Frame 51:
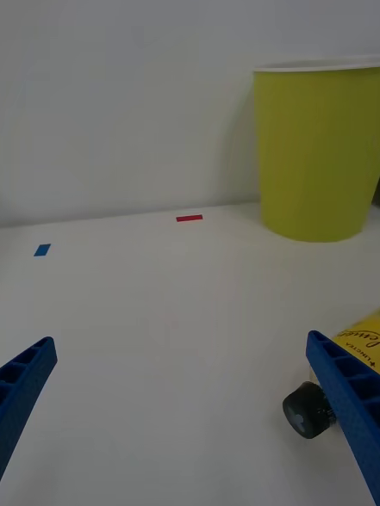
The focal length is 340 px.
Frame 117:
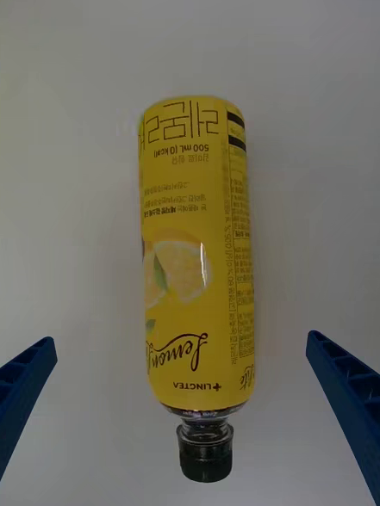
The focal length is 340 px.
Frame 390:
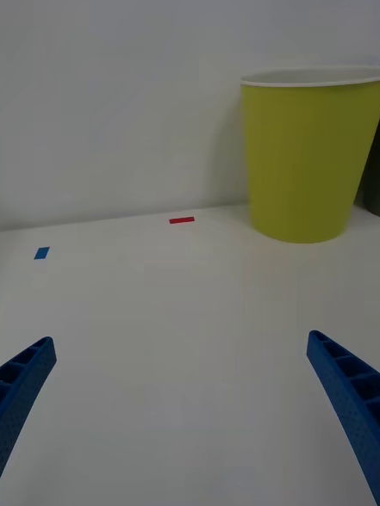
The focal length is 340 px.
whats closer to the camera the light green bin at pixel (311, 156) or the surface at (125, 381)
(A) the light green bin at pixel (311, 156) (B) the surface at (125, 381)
B

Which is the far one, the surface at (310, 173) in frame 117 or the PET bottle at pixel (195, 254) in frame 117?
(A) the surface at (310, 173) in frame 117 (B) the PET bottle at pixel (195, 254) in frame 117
A

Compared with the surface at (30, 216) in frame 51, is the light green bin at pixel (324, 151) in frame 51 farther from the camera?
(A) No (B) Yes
A

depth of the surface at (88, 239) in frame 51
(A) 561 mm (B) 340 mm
A

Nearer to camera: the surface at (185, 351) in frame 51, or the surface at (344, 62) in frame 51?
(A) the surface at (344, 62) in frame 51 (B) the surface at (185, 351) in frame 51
B

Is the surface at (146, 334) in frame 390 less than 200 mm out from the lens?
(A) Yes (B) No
B

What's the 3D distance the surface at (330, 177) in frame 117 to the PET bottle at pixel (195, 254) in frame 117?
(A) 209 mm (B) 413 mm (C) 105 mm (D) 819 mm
C

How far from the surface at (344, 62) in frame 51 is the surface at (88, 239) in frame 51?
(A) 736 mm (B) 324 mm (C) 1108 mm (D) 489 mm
D

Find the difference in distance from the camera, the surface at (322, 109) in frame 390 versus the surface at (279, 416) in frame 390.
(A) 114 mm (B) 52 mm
A

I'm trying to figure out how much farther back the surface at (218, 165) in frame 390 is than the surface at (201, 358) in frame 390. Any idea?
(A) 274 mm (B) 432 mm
A

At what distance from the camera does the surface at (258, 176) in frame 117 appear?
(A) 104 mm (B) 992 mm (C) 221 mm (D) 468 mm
C

